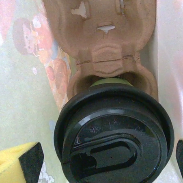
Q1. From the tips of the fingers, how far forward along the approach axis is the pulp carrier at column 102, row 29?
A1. 13.3 centimeters more.

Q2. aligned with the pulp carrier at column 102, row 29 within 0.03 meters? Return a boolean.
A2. false

